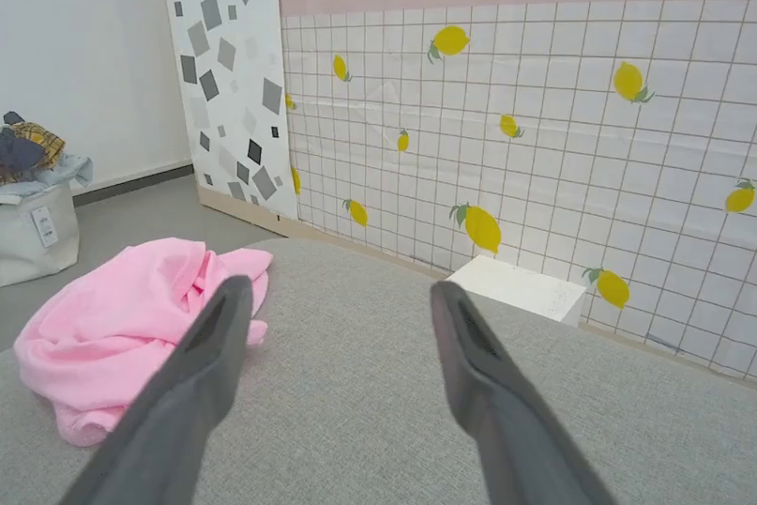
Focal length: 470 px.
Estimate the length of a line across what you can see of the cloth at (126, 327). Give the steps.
Real span ≈ 17.1 cm
Opposite edges: (44, 396), (215, 254)
Span in pixels = sqrt((215 - 44)^2 + (396 - 254)^2) = 222 px
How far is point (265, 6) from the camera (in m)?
1.151
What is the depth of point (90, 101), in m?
1.745
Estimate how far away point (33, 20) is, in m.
1.536
